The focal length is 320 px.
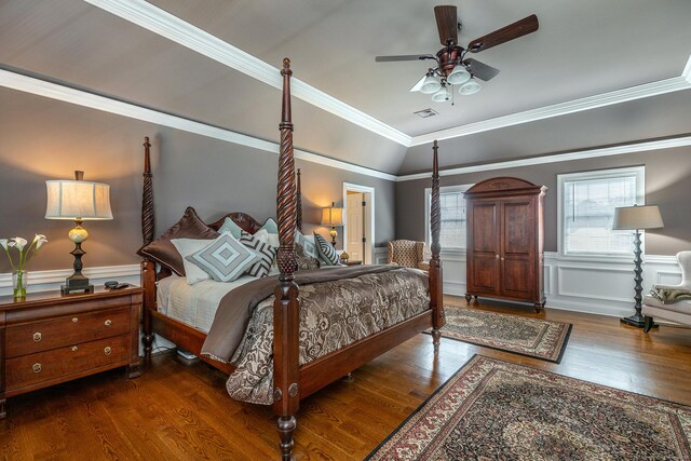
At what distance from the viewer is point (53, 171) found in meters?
2.71

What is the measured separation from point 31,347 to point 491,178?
553cm

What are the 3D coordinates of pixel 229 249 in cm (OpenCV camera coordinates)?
(-103, 17, 285)

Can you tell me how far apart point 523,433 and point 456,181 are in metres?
4.79

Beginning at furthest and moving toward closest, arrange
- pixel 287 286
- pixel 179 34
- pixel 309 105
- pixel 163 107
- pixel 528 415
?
pixel 309 105 → pixel 163 107 → pixel 179 34 → pixel 528 415 → pixel 287 286

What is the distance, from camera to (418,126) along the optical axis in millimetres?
5281

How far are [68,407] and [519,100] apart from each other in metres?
5.48

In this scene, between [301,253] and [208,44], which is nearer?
[208,44]

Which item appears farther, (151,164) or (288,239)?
(151,164)

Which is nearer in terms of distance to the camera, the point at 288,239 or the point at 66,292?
the point at 288,239

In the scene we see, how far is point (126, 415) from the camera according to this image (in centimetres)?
210

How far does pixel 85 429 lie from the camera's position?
195cm

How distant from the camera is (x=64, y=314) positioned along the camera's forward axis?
2266 millimetres

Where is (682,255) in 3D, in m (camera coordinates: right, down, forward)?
(3.96, 0.29, 3.76)

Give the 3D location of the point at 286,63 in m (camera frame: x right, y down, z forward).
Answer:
(-0.32, -0.92, 1.77)

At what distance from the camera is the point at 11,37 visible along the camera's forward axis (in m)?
2.28

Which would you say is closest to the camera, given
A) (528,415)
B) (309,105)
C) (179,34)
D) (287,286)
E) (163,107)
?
(287,286)

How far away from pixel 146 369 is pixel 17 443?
3.28 ft

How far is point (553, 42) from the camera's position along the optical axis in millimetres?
2902

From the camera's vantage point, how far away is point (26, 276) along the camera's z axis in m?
2.47

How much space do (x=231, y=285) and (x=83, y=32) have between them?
2.19 meters

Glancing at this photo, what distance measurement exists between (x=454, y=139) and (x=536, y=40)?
8.66ft

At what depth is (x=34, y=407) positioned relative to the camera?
7.18 feet
